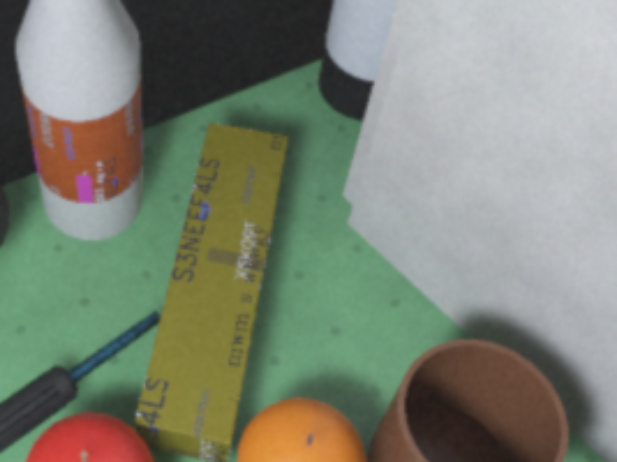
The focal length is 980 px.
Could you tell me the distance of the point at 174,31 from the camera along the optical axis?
176.7 centimetres

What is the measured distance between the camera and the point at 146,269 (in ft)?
1.830

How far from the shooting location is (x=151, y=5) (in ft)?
5.881

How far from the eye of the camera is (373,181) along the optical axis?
543 mm

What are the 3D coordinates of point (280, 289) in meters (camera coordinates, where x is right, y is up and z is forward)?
(-0.016, -0.033, 0.562)

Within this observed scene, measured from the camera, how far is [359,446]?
47.6 centimetres

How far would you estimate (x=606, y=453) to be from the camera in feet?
1.748

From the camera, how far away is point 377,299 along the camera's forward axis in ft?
1.862

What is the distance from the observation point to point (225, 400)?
1.602 ft

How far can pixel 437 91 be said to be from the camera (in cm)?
45.8

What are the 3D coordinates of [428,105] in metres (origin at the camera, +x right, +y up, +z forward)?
(0.055, 0.059, 0.469)
